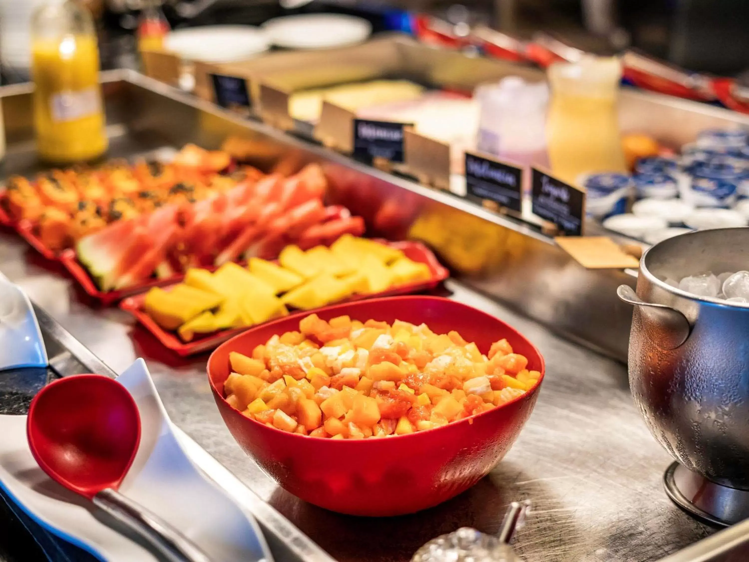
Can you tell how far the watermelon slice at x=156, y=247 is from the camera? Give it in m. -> 1.573 metres.
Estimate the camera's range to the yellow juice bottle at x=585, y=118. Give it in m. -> 1.739 metres.
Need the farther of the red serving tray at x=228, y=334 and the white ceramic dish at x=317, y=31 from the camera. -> The white ceramic dish.
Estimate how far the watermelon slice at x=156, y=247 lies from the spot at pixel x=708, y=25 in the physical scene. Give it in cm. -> 200.6 centimetres.
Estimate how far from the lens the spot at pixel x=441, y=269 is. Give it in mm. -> 1579 millimetres.
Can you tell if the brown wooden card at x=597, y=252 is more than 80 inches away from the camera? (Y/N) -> N.
